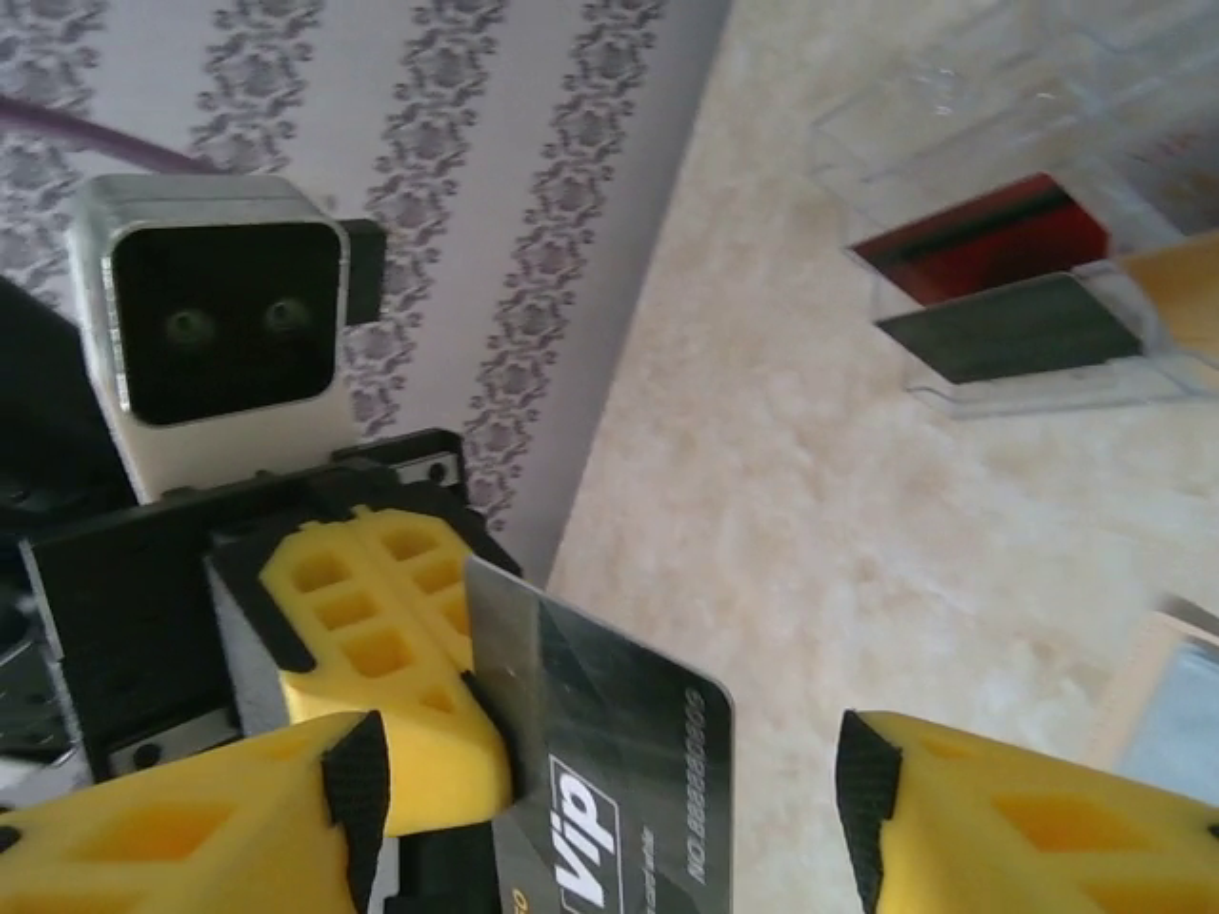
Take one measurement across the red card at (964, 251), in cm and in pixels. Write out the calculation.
Actual size ≈ 7.8 cm
Edge pixels: (887, 277), (1086, 211)
Apparent size = √((1086 - 887)² + (277 - 211)²) = 210 px
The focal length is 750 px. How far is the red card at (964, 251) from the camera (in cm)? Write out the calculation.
Depth = focal length × actual size / apparent size = 750 × 7.8 / 210 = 27.9 cm
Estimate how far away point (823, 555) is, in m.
0.390
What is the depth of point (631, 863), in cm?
10.4
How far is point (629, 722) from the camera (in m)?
0.095
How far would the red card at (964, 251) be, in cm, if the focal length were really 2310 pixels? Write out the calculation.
Depth = focal length × actual size / apparent size = 2310 × 7.8 / 210 = 85.8 cm
